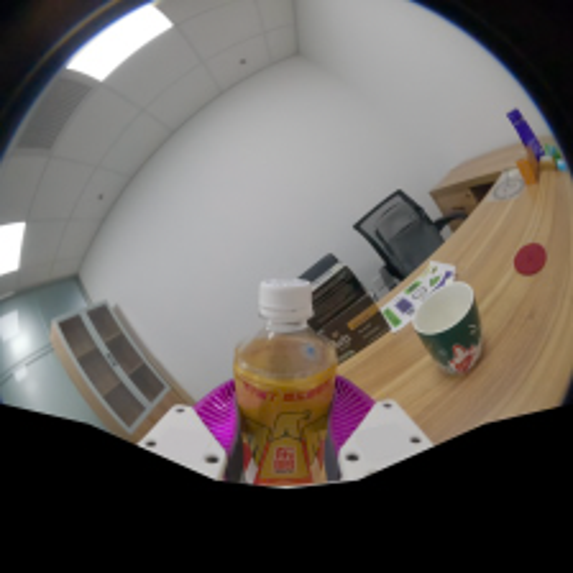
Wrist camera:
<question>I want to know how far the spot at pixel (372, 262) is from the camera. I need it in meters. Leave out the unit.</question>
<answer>1.589</answer>
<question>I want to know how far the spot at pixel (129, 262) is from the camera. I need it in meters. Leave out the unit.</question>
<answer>1.702</answer>
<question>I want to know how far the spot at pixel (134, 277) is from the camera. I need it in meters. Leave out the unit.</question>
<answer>1.726</answer>
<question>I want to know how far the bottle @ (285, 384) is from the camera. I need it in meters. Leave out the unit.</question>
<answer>0.086</answer>
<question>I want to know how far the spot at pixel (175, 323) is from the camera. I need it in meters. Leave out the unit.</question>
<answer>1.773</answer>
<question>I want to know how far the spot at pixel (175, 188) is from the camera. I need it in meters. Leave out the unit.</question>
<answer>1.569</answer>
